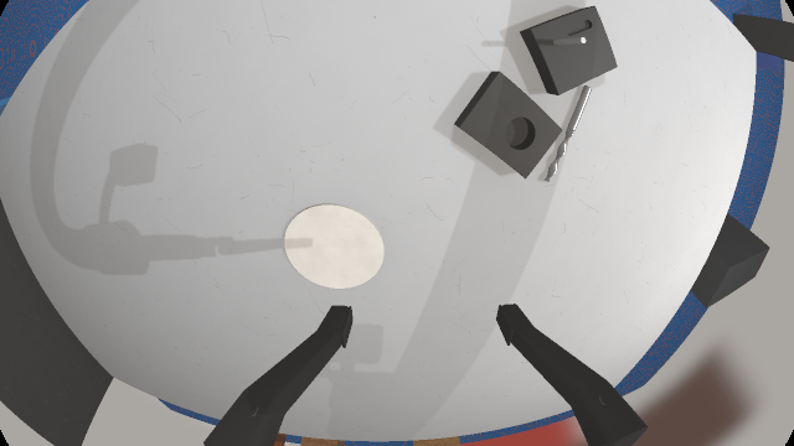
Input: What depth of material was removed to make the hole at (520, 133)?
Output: 13 millimetres.
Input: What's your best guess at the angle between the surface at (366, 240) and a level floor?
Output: 0 degrees.
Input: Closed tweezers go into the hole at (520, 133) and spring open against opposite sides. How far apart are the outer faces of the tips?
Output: 27 millimetres.
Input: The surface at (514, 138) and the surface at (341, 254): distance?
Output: 189 millimetres.
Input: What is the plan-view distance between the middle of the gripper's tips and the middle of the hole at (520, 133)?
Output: 109 millimetres.
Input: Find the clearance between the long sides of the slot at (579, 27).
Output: 8 millimetres.
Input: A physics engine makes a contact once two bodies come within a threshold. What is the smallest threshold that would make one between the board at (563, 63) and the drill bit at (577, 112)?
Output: 8 millimetres.
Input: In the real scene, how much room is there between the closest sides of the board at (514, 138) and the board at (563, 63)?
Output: 19 millimetres.
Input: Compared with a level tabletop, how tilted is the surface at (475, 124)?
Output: 0 degrees.
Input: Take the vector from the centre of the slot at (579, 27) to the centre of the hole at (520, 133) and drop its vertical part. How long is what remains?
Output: 108 millimetres.
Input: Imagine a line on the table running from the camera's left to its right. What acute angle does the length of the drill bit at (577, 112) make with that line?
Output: 72 degrees.
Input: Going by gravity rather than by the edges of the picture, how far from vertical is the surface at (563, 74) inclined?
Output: 90 degrees.
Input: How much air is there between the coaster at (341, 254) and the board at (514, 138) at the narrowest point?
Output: 110 millimetres.
